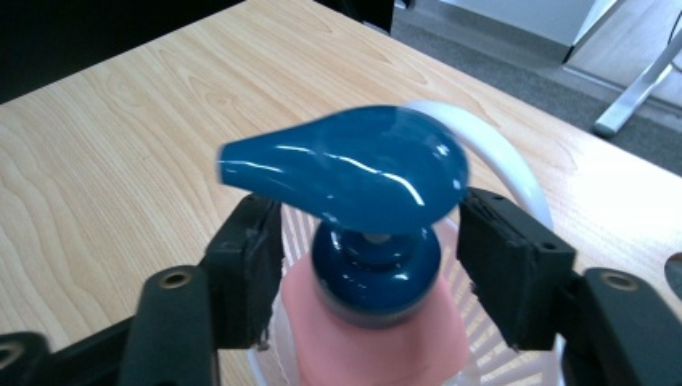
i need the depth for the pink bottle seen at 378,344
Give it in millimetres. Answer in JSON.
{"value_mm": 110}
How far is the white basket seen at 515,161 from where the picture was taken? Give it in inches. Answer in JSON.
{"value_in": 4.1}
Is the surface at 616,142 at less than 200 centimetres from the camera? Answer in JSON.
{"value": true}
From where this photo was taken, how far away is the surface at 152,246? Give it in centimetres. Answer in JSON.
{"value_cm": 25.1}
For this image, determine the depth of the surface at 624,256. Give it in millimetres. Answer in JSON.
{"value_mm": 234}
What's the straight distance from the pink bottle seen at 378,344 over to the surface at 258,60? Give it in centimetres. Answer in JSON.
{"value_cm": 35.6}
